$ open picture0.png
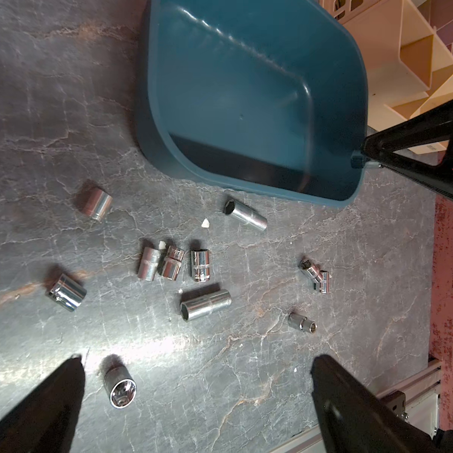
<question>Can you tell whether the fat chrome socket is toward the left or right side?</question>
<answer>left</answer>
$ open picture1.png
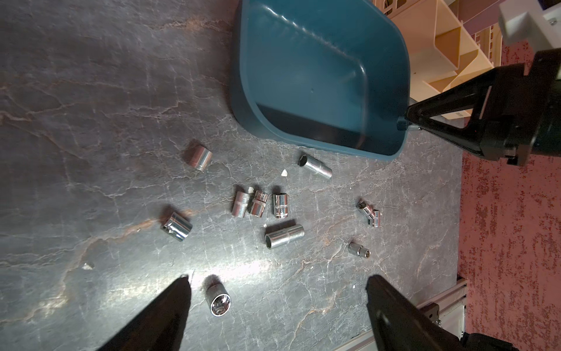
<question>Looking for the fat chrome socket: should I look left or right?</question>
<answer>left</answer>
